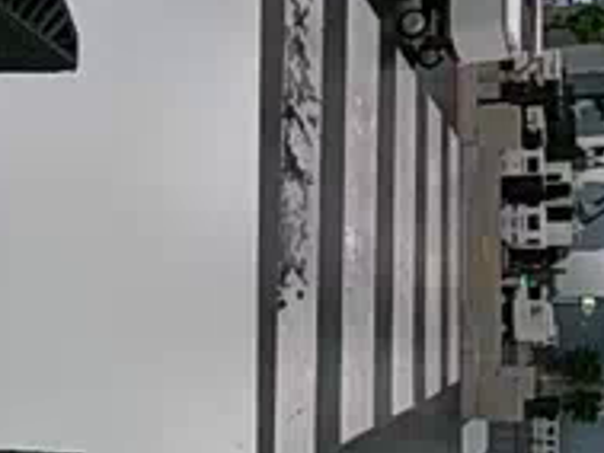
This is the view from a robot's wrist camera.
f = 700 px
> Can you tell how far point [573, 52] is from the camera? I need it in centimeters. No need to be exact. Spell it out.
one thousand three hundred fifty-one centimetres
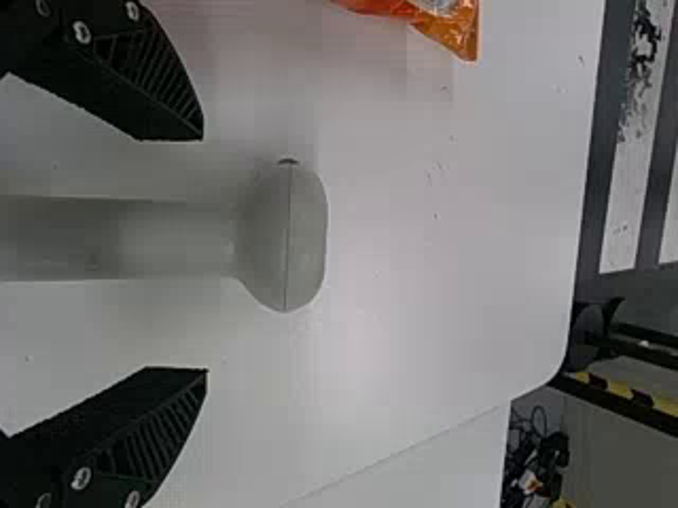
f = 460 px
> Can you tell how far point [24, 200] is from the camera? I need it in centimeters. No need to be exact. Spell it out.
nineteen centimetres
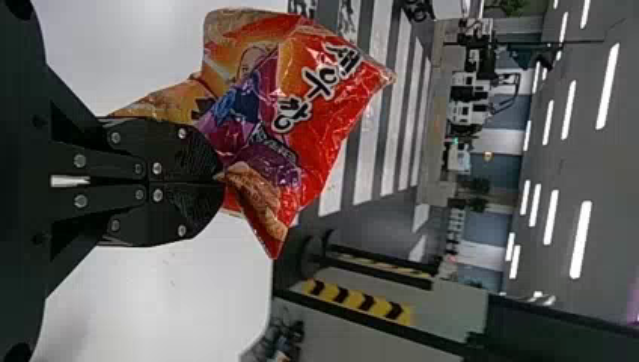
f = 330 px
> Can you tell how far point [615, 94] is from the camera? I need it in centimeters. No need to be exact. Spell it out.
four hundred sixty-three centimetres
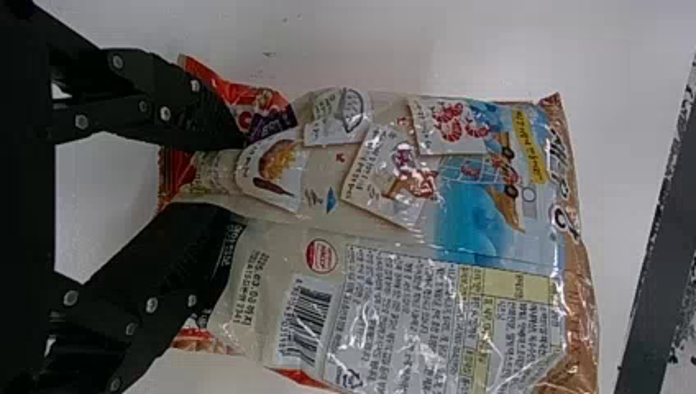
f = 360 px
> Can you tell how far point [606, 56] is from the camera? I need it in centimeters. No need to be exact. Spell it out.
thirty-one centimetres
